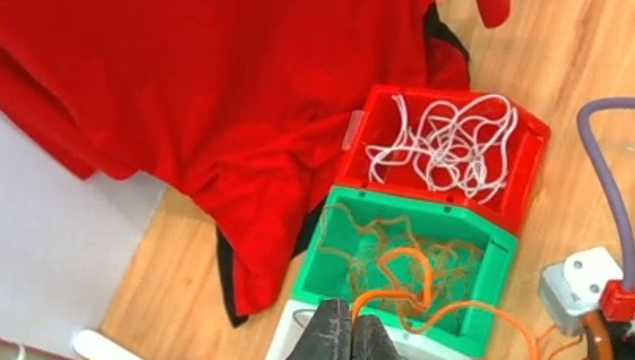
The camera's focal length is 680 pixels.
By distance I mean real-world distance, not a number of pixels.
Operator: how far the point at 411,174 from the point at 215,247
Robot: 24.8 centimeters.
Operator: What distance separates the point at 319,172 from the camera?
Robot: 76.1 centimeters.
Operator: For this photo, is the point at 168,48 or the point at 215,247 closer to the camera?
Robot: The point at 168,48.
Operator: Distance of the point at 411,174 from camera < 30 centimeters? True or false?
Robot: False.
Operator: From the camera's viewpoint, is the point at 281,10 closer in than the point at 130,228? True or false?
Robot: True.
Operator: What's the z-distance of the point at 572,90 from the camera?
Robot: 70.7 centimeters.
